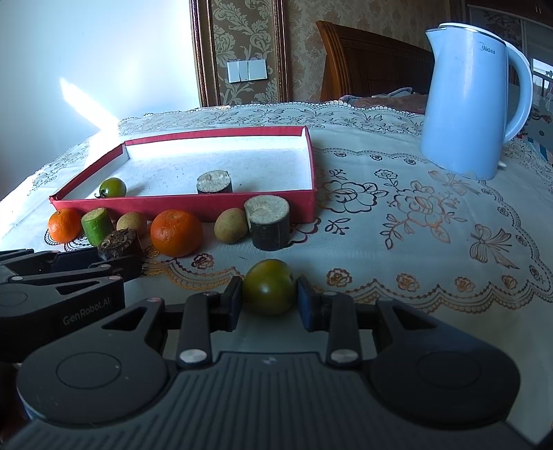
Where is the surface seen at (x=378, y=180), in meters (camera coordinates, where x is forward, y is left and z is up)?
(0.283, -0.130, 0.046)

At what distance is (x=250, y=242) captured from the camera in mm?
214

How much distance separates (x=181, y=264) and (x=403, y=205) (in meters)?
0.22

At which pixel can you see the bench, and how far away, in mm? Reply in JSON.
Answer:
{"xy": [397, 242], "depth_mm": 198}

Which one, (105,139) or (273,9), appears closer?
(105,139)

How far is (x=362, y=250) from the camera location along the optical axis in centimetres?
19.5

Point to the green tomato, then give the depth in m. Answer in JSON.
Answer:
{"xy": [269, 286], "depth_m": 0.126}

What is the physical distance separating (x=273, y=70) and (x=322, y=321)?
112.8 centimetres

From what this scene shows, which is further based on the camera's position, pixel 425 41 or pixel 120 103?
pixel 425 41

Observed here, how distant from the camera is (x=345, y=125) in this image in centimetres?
47.9

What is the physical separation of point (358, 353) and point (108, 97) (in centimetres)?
107.4

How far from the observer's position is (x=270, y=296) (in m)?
0.12

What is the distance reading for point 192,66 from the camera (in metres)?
0.83

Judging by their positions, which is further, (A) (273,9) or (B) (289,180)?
(A) (273,9)

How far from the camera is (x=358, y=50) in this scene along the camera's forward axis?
109.3 cm

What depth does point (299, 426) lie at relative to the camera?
0.118 feet

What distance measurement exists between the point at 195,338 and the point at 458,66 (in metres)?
0.42

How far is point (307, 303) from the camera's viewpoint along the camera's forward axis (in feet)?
0.33

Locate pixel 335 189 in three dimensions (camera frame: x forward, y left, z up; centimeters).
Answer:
(27.6, -7.4, 3.3)
